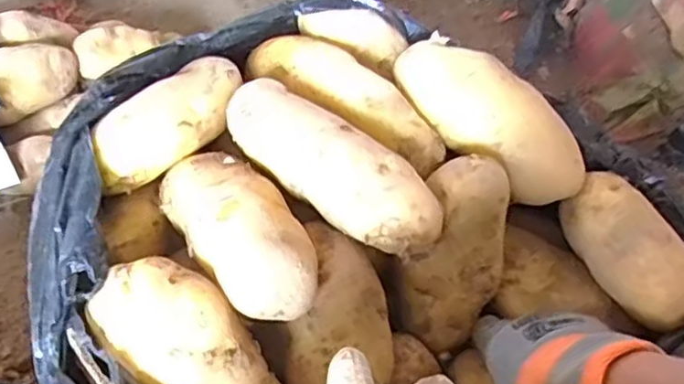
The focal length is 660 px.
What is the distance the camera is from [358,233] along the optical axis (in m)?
0.440

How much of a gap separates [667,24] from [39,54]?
803mm

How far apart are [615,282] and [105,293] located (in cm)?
35.4

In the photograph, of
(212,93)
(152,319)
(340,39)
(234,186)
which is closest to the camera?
(152,319)

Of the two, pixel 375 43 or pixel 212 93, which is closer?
pixel 212 93

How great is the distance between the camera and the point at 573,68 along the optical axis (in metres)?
1.033

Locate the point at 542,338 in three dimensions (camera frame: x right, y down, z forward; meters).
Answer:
(0.129, 0.094, 0.427)

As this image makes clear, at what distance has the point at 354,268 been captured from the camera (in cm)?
44.5

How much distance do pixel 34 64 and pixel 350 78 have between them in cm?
46.6

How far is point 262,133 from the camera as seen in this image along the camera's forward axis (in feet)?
1.522

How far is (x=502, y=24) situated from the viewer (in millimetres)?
1154

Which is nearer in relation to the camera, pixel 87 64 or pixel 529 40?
pixel 87 64

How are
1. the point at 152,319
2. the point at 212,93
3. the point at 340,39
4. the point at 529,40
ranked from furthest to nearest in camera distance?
the point at 529,40 > the point at 340,39 > the point at 212,93 > the point at 152,319

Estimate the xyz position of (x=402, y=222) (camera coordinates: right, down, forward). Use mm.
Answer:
(39, 20, 430)

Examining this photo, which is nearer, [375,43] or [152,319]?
[152,319]

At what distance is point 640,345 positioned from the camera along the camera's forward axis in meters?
0.379

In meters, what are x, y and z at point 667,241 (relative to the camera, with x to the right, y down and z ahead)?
(0.225, 0.035, 0.463)

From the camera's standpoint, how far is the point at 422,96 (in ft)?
1.735

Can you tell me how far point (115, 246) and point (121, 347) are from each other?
0.087 metres

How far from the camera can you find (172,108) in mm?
450

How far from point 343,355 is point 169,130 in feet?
0.705

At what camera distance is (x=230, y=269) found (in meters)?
0.395

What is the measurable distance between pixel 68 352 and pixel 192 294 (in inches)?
3.13
